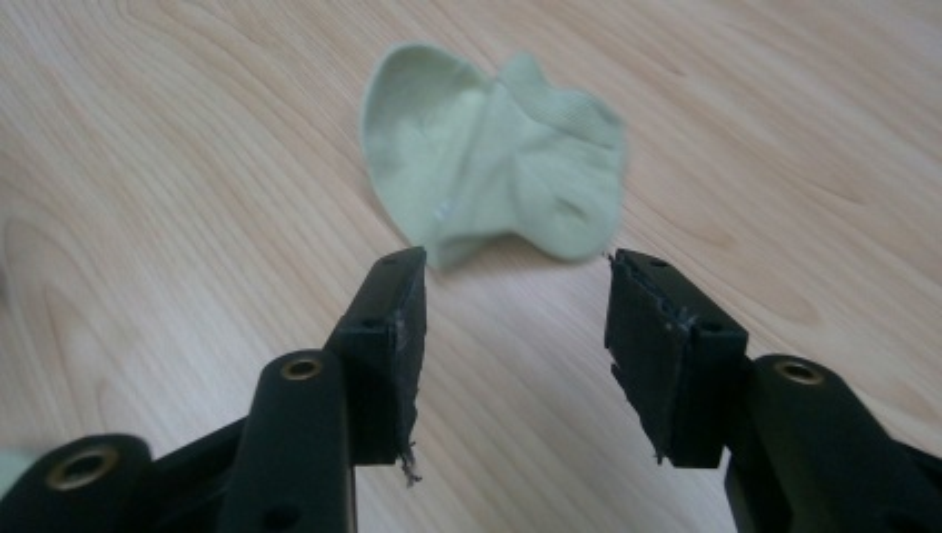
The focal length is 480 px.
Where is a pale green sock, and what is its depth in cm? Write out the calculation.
Pixel: (496, 152)
Endpoints: (365, 156), (623, 156)
Apparent span = 623 - 365 = 258 px
True span ≈ 11.5 cm
Depth = focal length × true span / apparent span = 480 × 11.5 / 258 = 21.4 cm
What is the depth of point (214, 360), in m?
0.18
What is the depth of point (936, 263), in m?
0.20
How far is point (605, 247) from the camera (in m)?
0.20
